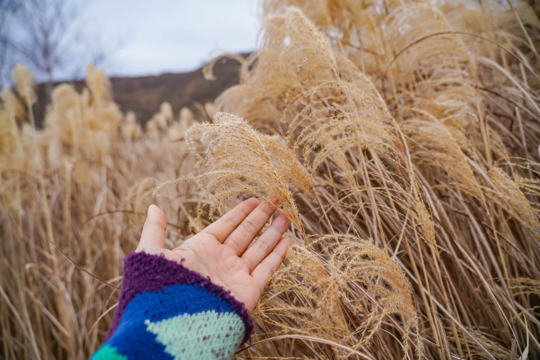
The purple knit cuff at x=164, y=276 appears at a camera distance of 320 mm.
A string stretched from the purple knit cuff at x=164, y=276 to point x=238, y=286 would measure 71 mm.
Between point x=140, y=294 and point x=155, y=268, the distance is 24 mm.
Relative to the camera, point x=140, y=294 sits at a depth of 309 mm.
